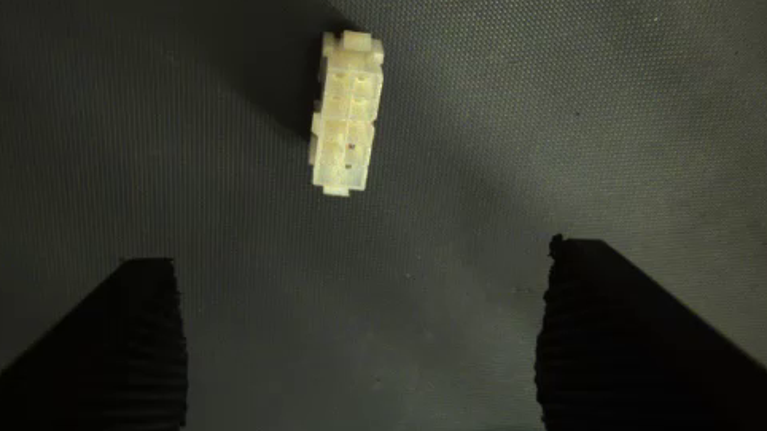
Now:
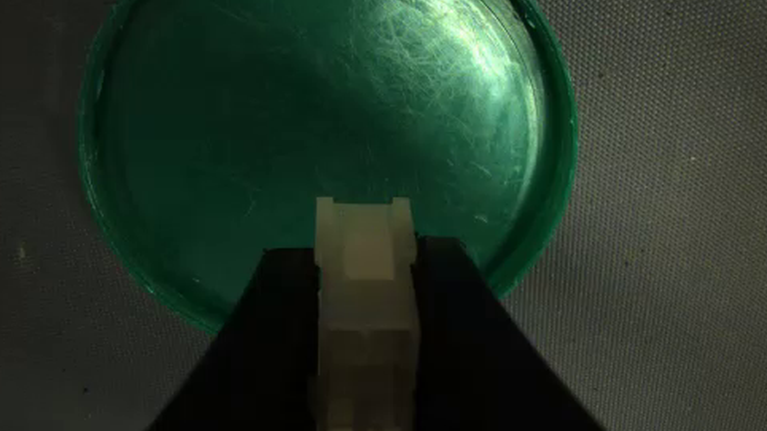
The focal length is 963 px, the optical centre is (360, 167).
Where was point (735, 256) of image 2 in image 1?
out of view
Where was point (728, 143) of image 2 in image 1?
out of view
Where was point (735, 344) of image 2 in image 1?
out of view
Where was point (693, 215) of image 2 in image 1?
out of view
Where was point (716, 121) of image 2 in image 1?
out of view
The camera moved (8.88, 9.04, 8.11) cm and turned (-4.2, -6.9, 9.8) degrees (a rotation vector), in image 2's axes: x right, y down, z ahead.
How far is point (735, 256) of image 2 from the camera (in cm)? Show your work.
Same point in image 1: out of view, so can't triangulate
Estimated depth ~ 18.6 cm
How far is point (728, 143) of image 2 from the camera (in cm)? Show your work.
Same point in image 1: out of view, so can't triangulate
Estimated depth ~ 18.0 cm
